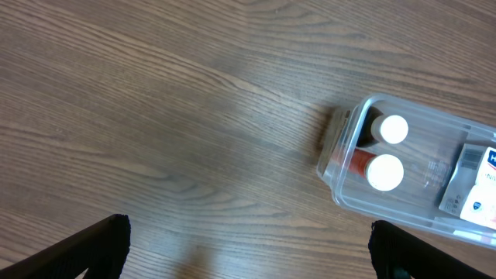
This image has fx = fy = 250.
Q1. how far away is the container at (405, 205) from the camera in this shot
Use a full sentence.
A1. The distance from the camera to the container at (405, 205) is 39.1 cm.

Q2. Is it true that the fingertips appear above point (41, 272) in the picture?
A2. Yes.

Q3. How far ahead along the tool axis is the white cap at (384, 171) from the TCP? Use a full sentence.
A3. Along where the gripper points, the separation between its tips and the white cap at (384, 171) is 12.2 cm.

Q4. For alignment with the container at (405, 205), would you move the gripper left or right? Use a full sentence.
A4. The side of the gripper that the container at (405, 205) is on is the right.

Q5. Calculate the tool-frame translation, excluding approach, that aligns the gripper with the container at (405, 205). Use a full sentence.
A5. The in-plane displacement from the gripper axis to the container at (405, 205) amounts to 24.5 cm to the right and 19.2 cm down.

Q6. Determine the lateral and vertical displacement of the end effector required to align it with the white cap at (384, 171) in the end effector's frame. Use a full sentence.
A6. In the tool frame, pointing the fingers straight at the white cap at (384, 171) calls for a shift of 12.4 cm to the right and 5.4 cm down.

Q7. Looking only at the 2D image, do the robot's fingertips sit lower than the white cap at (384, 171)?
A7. Yes.

